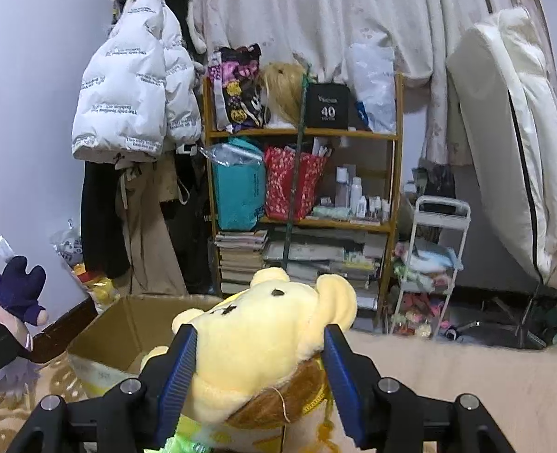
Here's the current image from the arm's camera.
1. The yellow bear at (261, 347) or the blonde wig at (284, 88), which one's closer? Format: JSON
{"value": "yellow bear"}
2. Using depth, how far is point (31, 149) from the yellow bear at (261, 347), in centimetres? Format: JSON
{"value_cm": 123.5}
3. How much distance lies between point (296, 222) and the blonde wig at (284, 88), point to point, in centimetres? Format: JSON
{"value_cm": 48.6}
